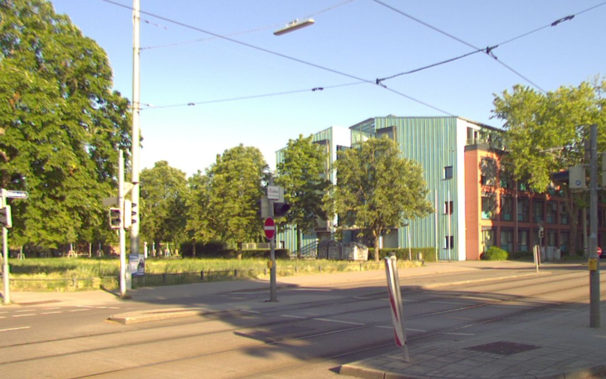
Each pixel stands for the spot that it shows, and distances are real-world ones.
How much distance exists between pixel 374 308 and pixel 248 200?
4139 centimetres

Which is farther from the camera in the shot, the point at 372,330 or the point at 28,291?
the point at 28,291

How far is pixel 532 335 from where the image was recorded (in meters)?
9.03

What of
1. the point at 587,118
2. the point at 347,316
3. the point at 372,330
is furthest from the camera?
the point at 587,118

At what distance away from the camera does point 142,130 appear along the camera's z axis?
83.3ft

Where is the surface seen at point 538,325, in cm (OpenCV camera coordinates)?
(433, 242, 1015)

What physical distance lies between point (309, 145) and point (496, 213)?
20522 mm

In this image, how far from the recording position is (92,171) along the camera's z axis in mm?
25593

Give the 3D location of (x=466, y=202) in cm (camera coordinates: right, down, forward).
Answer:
(1550, 119, 5357)

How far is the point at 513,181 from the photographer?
5824 centimetres

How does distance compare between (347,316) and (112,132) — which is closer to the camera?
(347,316)

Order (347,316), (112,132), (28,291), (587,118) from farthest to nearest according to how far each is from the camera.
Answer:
(587,118), (112,132), (28,291), (347,316)

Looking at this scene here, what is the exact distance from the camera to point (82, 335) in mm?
9972

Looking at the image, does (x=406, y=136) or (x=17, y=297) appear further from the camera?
(x=406, y=136)

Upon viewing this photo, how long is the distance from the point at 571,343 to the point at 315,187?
127 ft

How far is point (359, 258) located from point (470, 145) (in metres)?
17.7

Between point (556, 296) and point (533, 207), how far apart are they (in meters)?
48.2

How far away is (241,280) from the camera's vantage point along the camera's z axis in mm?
26251

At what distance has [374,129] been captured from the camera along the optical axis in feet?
199

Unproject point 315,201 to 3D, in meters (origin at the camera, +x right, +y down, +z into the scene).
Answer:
(1.02, 0.99, 46.05)

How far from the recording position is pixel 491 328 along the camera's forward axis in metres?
9.94

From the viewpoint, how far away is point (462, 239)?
52.9 m

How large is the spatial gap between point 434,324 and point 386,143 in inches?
1239
